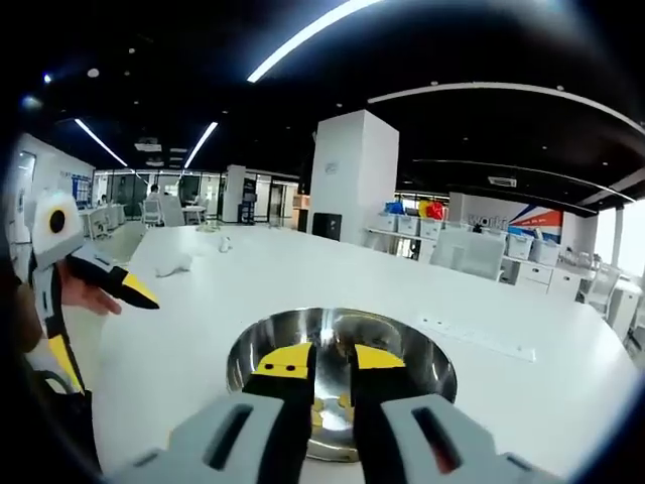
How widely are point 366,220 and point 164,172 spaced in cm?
701.4

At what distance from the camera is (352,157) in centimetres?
290.2

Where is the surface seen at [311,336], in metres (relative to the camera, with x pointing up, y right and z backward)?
(-0.107, -0.023, -0.230)

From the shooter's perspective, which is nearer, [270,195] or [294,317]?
[294,317]

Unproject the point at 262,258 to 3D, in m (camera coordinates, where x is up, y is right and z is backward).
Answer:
(-0.057, -0.266, -0.790)

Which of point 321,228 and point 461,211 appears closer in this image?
point 321,228

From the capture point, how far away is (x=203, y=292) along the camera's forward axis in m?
0.42

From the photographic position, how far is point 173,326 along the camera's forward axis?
0.899 feet

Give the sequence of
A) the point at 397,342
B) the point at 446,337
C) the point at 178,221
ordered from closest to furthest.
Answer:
1. the point at 397,342
2. the point at 446,337
3. the point at 178,221

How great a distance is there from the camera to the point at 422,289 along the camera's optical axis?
0.60 m

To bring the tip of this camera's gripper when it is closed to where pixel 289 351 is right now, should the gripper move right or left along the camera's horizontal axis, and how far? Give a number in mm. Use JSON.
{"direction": "left", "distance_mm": 31}

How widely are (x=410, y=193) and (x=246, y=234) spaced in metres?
6.04

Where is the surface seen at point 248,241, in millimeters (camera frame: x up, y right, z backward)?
(13, -447, -1083)

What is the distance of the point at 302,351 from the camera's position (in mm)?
92

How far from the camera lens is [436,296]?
548 mm

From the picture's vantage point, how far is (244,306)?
1.326 ft

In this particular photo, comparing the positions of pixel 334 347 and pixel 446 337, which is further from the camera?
pixel 446 337

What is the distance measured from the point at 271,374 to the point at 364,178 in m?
3.03

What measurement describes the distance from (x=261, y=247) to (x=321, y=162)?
9.087ft

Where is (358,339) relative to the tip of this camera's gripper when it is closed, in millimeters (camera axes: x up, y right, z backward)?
(-50, 18, -90)

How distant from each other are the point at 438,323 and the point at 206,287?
0.55 meters

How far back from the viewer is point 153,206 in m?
3.75

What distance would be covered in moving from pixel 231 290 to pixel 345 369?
366 mm

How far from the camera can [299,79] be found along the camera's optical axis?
7.503 feet

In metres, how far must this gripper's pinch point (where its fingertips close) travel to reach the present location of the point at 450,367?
0.11

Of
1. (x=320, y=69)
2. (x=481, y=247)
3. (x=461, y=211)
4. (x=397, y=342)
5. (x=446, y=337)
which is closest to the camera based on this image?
(x=397, y=342)

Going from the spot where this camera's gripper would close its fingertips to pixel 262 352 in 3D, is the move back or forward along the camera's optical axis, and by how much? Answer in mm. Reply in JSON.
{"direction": "forward", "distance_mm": 58}
